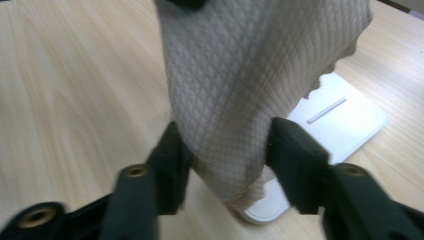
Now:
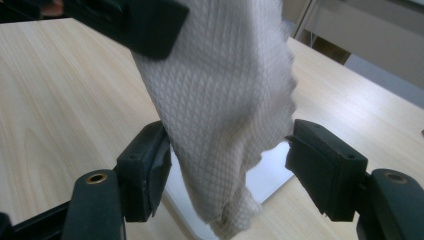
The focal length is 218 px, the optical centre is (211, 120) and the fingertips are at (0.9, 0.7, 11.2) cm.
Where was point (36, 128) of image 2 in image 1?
[66, 92]
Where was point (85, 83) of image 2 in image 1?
[113, 44]
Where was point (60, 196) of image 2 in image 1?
[92, 163]
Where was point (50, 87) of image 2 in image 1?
[78, 49]
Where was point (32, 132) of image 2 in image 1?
[62, 96]
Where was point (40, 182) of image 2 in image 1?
[72, 148]
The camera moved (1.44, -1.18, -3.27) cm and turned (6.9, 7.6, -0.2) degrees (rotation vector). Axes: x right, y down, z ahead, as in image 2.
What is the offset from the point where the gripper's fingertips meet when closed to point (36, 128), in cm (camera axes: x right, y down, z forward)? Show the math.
Same point in image 1: (66, 92)
Lens distortion: small, but the parallax is too slight for a reliable depth
Depth ≈ 21.5 cm
Right of the camera ≈ -17.5 cm
Down from the camera ≈ 0.8 cm
From the fingertips = (right, down, depth) - fingertips = (-17.5, 0.8, 21.5) - (0.9, 0.7, 11.2) = (-18.4, 0.1, 10.3) cm
Between the fingers? no
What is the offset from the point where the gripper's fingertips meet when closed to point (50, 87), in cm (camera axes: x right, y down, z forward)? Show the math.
Same point in image 1: (78, 49)
Lens distortion: small
Without the rotation = (78, 49) rotated by (-6.9, -7.6, 0.2) degrees = (40, 71)
Shift in y = 71 - 87 = -16 px
Pixels from centre = 71 - 120 = -49 px
Depth = (focal length · move down - pixels from centre · move ahead) / shift = (218 · (-1.18) - (-49) · (-3.27)) / (-16) = (-257.24 - 160.23) / (-16) = -417.47 / (-16) = 26.1 cm
Right of the camera ≈ -19.5 cm
Down from the camera ≈ -3.9 cm
From the fingertips = (right, down, depth) - fingertips = (-19.5, -3.9, 26.1) - (0.9, 0.7, 11.2) = (-20.4, -4.6, 14.9) cm
Between the fingers? no
